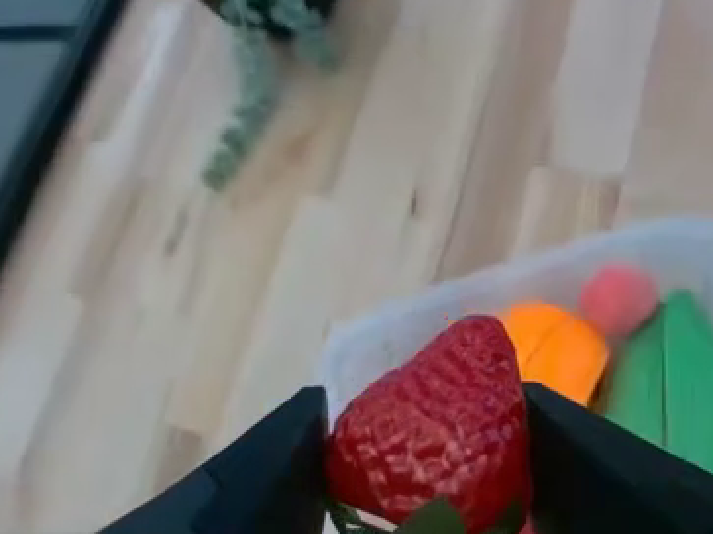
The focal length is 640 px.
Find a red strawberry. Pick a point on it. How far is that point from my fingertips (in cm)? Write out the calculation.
Where the fingertips would meet: at (418, 414), depth: about 11.0 cm
Red strawberry: at (429, 440), depth: about 8.7 cm
Ahead = object depth - fingertip depth = 8.7 - 11.0 = -2.3 cm
Right of the fingertips: about -0.1 cm
Down from the fingertips: about 0.0 cm
Straight-line distance = sqrt(ahead^2 + right^2 + down^2) = sqrt((-2.3)^2 + (-0.1)^2 + 0.0^2) = 2.3 cm
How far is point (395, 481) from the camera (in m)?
0.09
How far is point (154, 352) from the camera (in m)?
0.38
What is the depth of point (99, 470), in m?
0.37
